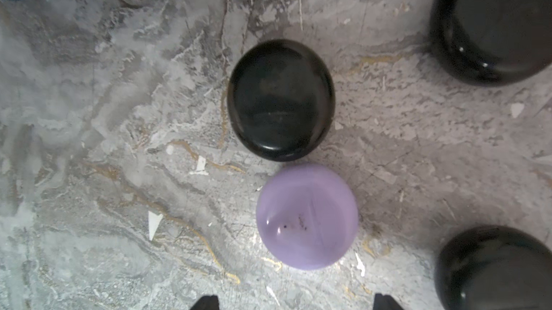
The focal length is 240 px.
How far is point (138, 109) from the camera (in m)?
0.138
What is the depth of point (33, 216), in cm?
16.7
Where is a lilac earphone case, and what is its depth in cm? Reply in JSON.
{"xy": [308, 216], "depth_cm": 11.0}
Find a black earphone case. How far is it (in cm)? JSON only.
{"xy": [281, 99], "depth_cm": 10.2}
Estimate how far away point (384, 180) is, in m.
0.121
